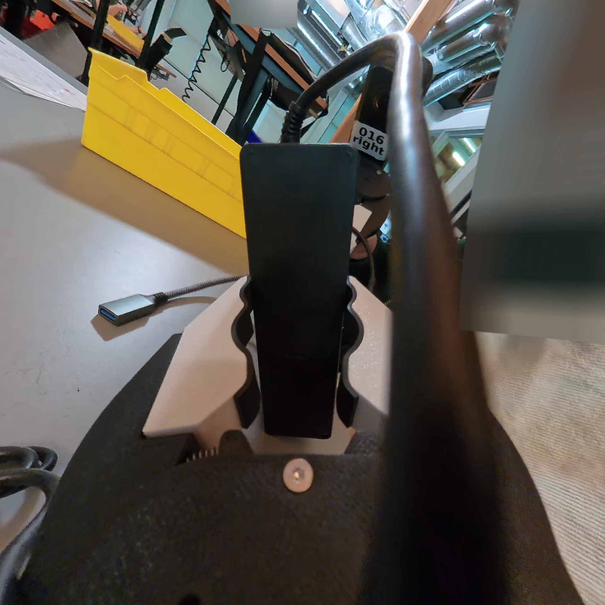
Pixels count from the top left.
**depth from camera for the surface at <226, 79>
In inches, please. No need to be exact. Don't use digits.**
one hundred ninety-four inches

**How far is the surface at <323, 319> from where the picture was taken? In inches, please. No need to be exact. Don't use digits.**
five inches

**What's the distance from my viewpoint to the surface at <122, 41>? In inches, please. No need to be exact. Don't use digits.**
one hundred three inches

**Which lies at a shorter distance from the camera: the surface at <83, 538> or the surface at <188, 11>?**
the surface at <83, 538>

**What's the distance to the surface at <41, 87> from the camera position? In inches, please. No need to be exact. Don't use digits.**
fifteen inches

